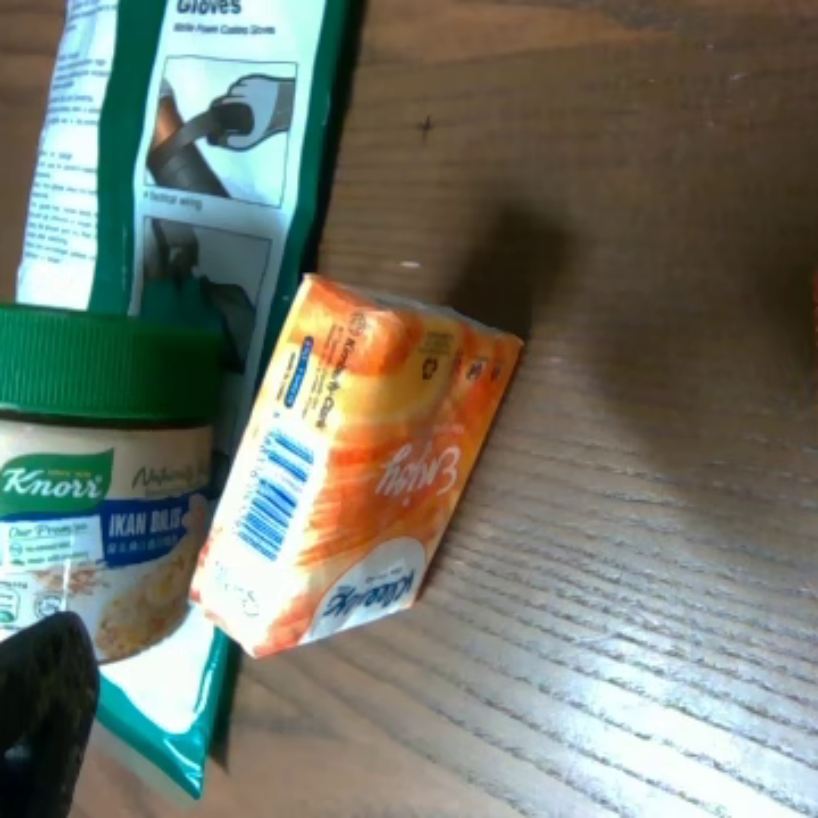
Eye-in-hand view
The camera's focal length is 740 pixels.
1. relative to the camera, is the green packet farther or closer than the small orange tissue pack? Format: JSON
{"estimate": "farther"}
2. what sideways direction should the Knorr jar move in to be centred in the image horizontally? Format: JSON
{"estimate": "right"}
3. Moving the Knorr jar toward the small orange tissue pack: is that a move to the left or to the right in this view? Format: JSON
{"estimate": "right"}
